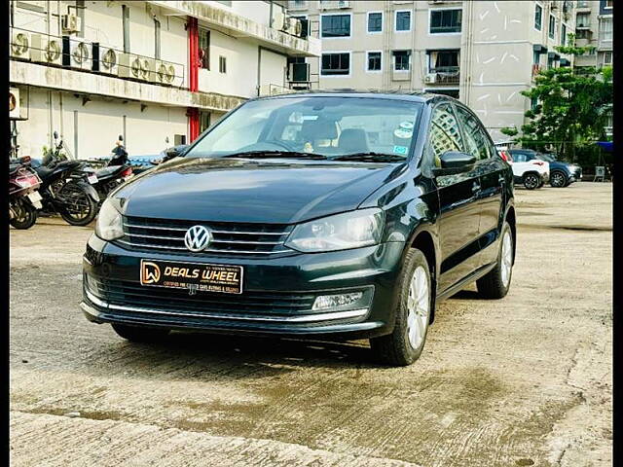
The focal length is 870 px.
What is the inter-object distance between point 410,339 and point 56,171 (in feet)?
32.5

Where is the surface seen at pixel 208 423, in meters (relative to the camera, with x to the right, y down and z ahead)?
(-0.45, 0.84, 3.85)

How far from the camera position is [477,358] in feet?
16.9

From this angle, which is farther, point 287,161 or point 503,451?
point 287,161

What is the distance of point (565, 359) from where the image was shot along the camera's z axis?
5148 millimetres

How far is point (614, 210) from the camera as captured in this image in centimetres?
103

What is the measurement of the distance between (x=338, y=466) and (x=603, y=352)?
8.60ft

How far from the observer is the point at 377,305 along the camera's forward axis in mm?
4422

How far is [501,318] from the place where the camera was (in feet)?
21.0

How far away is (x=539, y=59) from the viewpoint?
58.6 meters

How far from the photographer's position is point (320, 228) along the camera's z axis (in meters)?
4.37

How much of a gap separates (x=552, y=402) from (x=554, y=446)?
67cm

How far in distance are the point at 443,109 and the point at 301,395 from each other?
263 cm

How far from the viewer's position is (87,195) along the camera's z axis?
44.5ft

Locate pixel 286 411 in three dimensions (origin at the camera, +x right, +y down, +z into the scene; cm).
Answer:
(-11, 82, 404)

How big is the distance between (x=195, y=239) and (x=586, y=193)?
94.5 ft

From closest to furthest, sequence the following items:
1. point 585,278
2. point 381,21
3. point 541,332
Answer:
1. point 541,332
2. point 585,278
3. point 381,21

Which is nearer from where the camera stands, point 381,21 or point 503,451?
point 503,451

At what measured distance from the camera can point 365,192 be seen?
4.57 metres

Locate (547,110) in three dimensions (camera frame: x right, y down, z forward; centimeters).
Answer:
(1331, -695, 4928)

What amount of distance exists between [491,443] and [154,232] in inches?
79.2

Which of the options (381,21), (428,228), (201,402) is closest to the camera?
(201,402)
